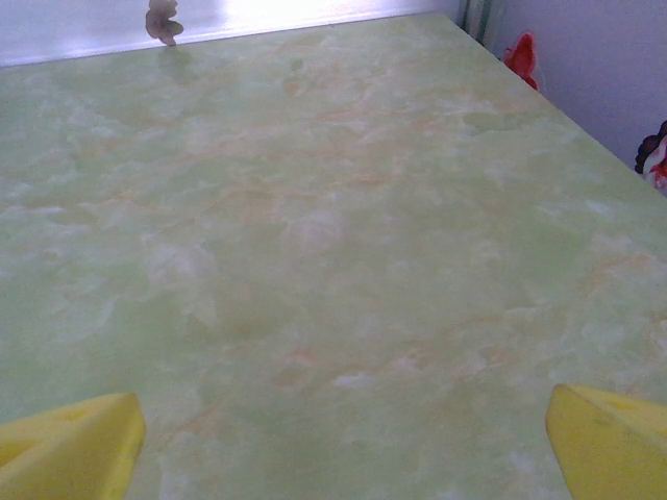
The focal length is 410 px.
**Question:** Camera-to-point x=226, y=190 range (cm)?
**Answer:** 24.6cm

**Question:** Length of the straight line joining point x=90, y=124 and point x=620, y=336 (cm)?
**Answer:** 35.6cm

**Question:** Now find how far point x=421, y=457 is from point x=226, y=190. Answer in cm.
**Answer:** 17.8cm

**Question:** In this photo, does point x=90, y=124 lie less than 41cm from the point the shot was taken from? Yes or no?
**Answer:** yes

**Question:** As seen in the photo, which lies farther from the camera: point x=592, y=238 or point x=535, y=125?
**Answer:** point x=535, y=125

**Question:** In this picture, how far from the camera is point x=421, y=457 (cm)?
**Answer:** 14.7cm

